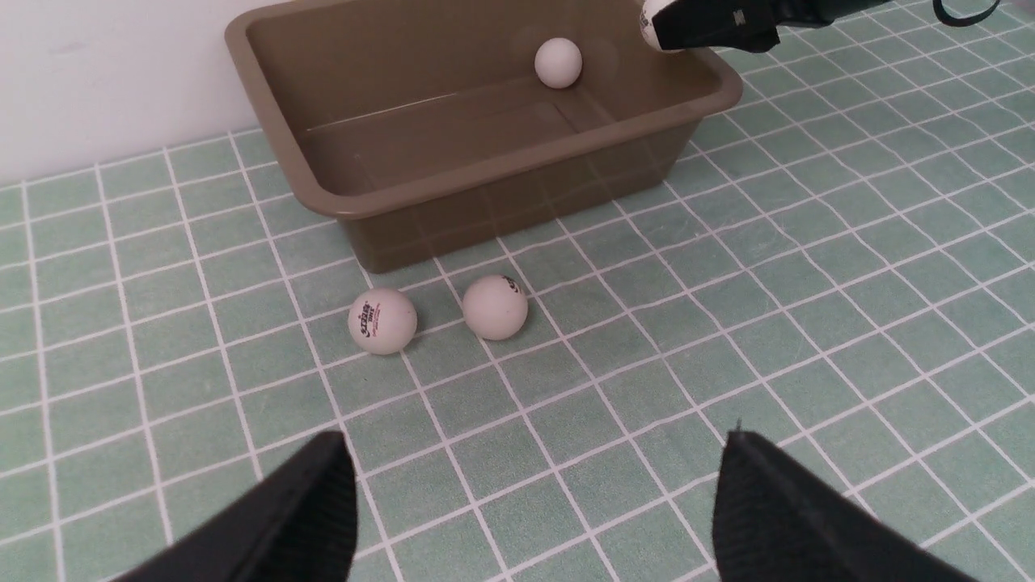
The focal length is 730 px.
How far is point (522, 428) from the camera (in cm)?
41.1
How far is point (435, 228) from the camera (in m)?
0.46
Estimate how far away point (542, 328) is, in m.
0.46
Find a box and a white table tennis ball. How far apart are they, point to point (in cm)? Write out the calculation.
Box: at (437, 150), depth ≈ 56.6 cm
White table tennis ball: at (494, 297), depth ≈ 42.6 cm
Offset across the image ≈ 12.5 cm
Depth offset = 56.6 - 42.6 = 14.0 cm
Distance = sqrt(offset across the image^2 + depth offset^2) = sqrt(12.5^2 + 14.0^2) = 18.8 cm
